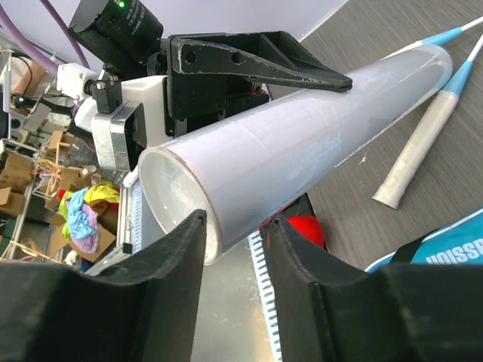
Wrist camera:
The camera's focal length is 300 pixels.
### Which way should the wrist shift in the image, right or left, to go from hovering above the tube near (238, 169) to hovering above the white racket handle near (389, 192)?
right

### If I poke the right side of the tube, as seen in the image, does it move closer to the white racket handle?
no

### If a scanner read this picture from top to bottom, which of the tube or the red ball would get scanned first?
the tube

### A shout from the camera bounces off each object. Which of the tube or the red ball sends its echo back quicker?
the tube

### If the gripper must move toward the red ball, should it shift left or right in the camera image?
right

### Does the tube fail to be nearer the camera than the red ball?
no

